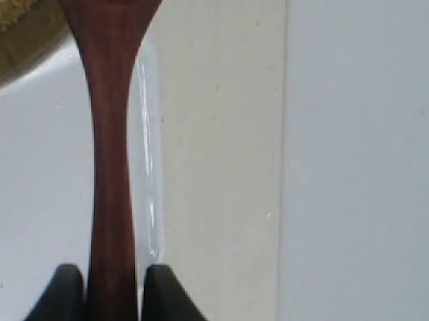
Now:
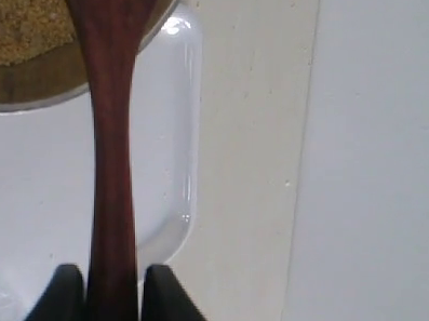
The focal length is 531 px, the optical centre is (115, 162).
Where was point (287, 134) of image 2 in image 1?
[265, 158]
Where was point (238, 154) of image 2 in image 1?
[211, 177]
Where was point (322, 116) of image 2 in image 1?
[299, 138]
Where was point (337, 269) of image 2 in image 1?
[329, 301]
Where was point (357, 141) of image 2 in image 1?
[335, 162]
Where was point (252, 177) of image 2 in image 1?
[229, 203]
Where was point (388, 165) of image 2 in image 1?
[369, 187]
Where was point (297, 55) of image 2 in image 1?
[267, 75]
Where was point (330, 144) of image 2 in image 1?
[309, 167]
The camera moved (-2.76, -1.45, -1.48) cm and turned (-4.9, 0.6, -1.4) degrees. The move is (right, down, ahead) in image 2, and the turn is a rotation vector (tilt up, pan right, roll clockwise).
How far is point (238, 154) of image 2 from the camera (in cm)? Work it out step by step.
Same point in image 1: (211, 177)
Lens distortion: small
Corrected for the turn = (211, 177) rotated by (4.9, -0.6, 1.4) degrees = (206, 134)
Disparity in x = 206 - 238 = -32 px
Pixels from centre = 206 - 115 = 91 px
Depth = (focal length × move right - pixels from centre × move ahead) / disparity = (531 × (-2.76) - 91 × (-1.48)) / (-32) = (-1465.56 - (-134.68)) / (-32) = -1330.88 / (-32) = 41.6 cm
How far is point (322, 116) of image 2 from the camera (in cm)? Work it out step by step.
Same point in image 1: (299, 138)
Lens distortion: small
Corrected for the turn = (299, 138) rotated by (4.9, -0.6, 1.4) degrees = (295, 97)
Disparity in x = 295 - 322 = -27 px
Pixels from centre = 295 - 115 = 180 px
Depth = (focal length × move right - pixels from centre × move ahead) / disparity = (531 × (-2.76) - 180 × (-1.48)) / (-27) = (-1465.56 - (-266.4)) / (-27) = -1199.16 / (-27) = 44.4 cm
